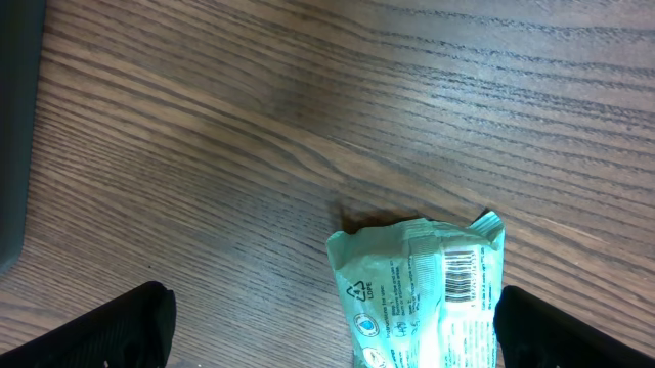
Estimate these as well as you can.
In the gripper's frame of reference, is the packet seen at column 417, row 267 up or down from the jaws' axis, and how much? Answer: Move the gripper 0.029 metres down.
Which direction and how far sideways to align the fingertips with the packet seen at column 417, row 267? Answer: Just about 0.041 metres to the right.
